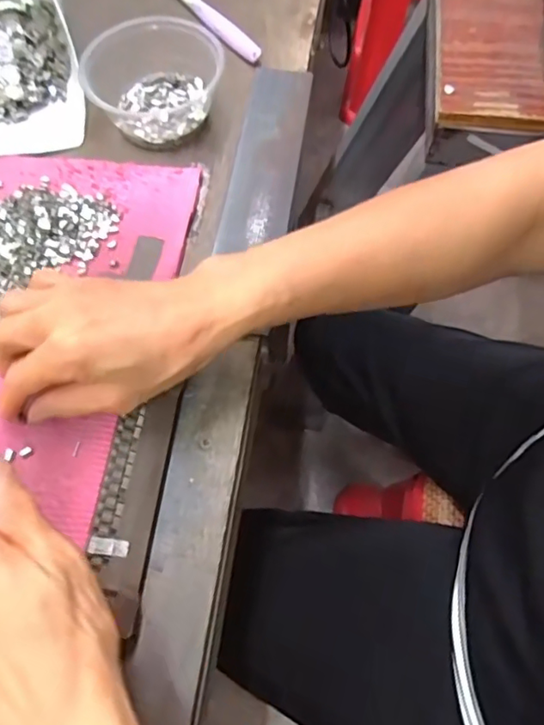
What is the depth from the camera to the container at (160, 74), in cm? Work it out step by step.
Edges: (78, 69), (224, 69)
Physical span parallel to the image plane ≈ 11.6 cm
Span in the image = 224 - 78 = 146 px
Focal length ≈ 570 px
Distance from the camera = focal length · physical span / span in the image = 570 · 11.6 / 146 = 45.3 cm
